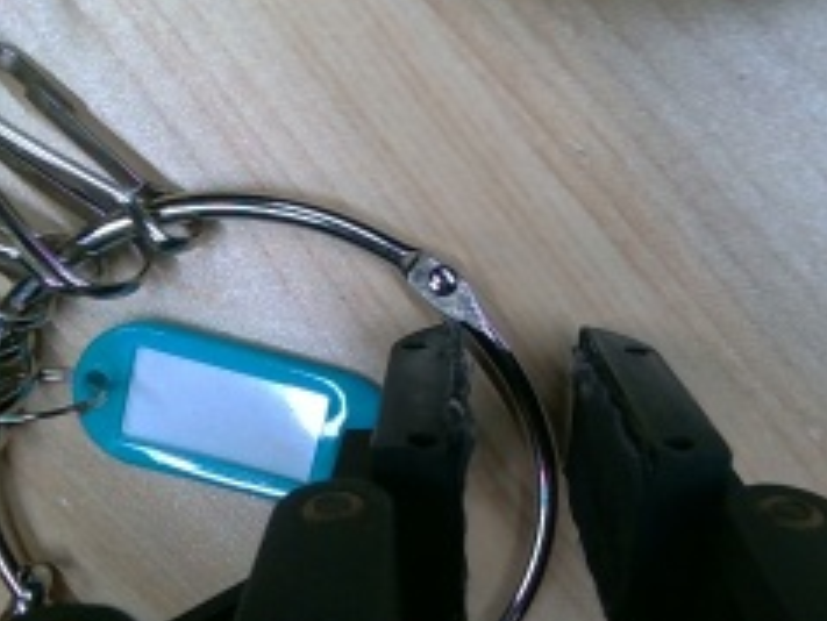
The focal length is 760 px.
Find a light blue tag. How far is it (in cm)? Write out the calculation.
Location: (218, 409)
Opposite edges: (204, 481), (237, 345)
Apparent size = √((237 − 204)² + (481 − 345)²) = 140 px
True size ≈ 2.2 cm
Depth = focal length × true size ÷ apparent size = 760 × 2.2 ÷ 140 = 11.9 cm
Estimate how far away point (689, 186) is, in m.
0.11
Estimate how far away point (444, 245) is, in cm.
11.1
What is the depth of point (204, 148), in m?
0.11
